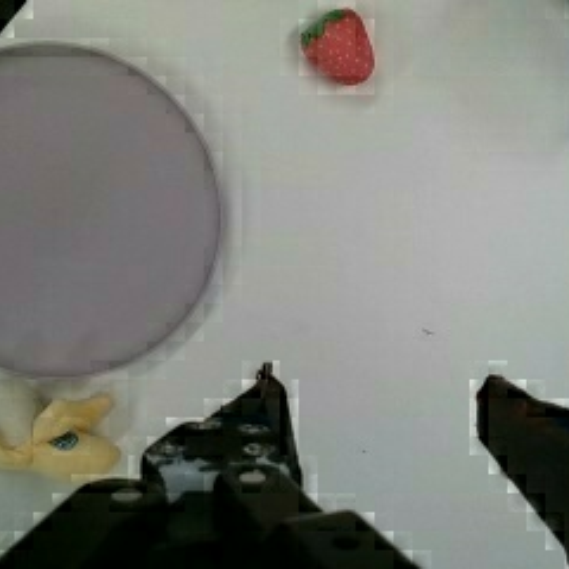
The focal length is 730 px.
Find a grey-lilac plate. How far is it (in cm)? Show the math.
Position in the image: (53, 209)
Edge pixels: (54, 46), (54, 375)
Span in the image = 375 - 46 = 329 px
Real span ≈ 21.9 cm
Depth = focal length · real span / span in the image = 730 · 21.9 / 329 = 48.6 cm
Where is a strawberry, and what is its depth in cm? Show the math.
Position in the image: (337, 43)
Edge pixels: (306, 60), (369, 39)
Span in the image = √((369 - 306)² + (60 - 39)²) = 66 px
Real span ≈ 4.5 cm
Depth = focal length · real span / span in the image = 730 · 4.5 / 66 = 49.8 cm
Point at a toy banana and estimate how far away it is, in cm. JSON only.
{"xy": [41, 432], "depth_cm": 49.5}
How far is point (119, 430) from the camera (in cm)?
50.3
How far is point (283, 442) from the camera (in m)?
0.128
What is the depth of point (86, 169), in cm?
49.1
